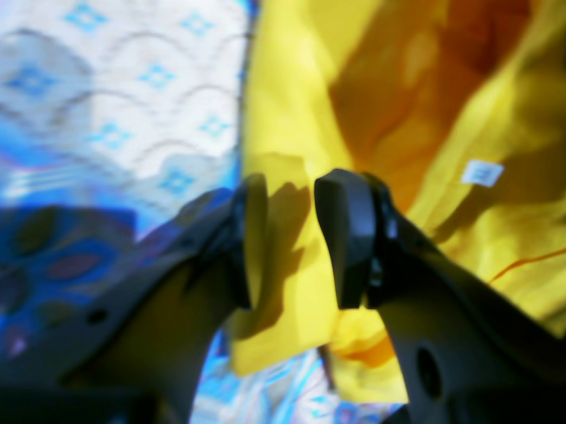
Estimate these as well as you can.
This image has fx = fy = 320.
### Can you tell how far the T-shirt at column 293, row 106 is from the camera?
0.141 m.

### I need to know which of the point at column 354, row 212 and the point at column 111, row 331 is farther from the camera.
The point at column 354, row 212.

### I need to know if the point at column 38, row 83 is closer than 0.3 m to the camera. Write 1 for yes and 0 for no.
1

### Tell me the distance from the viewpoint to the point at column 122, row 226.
0.130 m.

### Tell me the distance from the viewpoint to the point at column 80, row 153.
0.123 m.

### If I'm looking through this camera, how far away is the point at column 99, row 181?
0.126 m.

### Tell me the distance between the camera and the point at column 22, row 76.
0.116 m.

